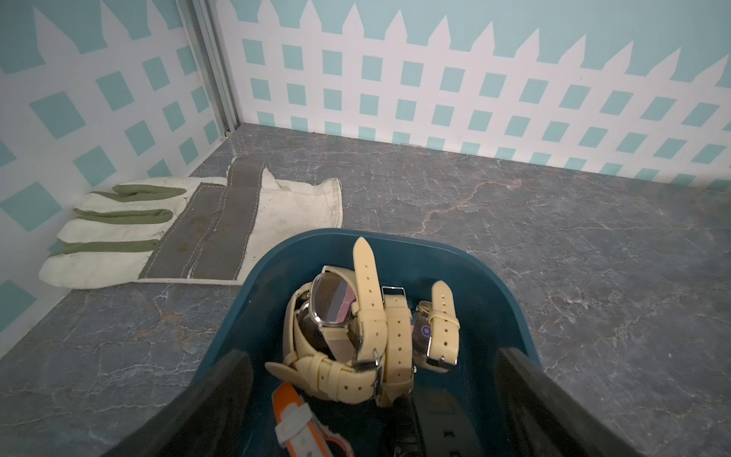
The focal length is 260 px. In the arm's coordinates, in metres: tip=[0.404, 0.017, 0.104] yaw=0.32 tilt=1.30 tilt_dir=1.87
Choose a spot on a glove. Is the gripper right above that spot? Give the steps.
Glove: at (178, 229)
Going straight down, the gripper lands at: (362, 403)
Gap right in the picture ≈ -0.179 m
Gap up in the picture ≈ 0.143 m
Picture right, in the arm's axes = (cos(yaw), sin(yaw)) = (cos(0.32), sin(0.32)) = (0.949, 0.315)
Picture up, in the arm's axes = (-sin(yaw), cos(yaw)) = (-0.315, 0.949)
Move = gap right × picture right + gap up × picture up = -0.179 × (0.949, 0.315) + 0.143 × (-0.315, 0.949) = (-0.215, 0.079) m
New position = tip + move = (0.404, 0.017) + (-0.215, 0.079) = (0.189, 0.096) m
Length of the move = √((-0.215)² + 0.079²) = 0.229 m
Lined up (within 0.02 m)? 0.229 ≥ 0.02, so no
